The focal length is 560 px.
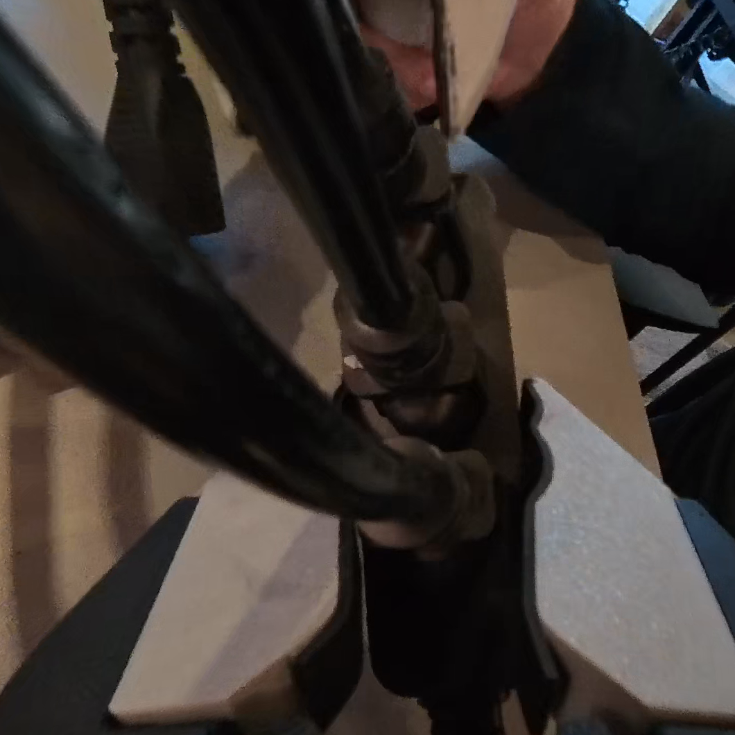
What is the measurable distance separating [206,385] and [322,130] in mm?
27

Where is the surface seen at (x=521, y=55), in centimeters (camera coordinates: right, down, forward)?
(7.4, -14.3, 27.2)

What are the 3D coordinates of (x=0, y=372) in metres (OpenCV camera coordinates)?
(-0.092, 0.003, 0.159)

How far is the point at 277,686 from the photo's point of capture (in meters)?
0.063

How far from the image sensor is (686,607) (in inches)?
2.59

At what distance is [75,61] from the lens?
0.240 meters

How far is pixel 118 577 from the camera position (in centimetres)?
8.1

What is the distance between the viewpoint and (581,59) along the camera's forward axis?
292mm

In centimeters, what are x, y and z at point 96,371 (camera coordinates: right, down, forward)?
(-1.8, 0.1, 4.1)

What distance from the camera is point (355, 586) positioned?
3.04 inches

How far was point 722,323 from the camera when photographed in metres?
0.740

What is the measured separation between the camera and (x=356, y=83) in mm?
80

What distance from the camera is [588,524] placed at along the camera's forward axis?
0.266 feet
